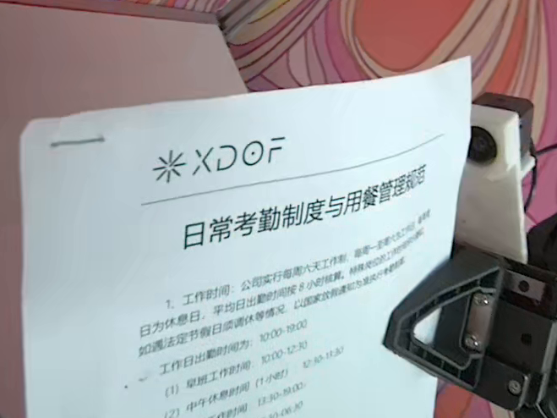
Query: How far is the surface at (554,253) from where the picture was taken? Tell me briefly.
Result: Looks like 0.362 m.
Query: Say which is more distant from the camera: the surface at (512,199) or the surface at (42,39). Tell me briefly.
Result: The surface at (42,39), I'd say.
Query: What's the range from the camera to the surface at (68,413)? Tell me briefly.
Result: Approximately 0.180 m.
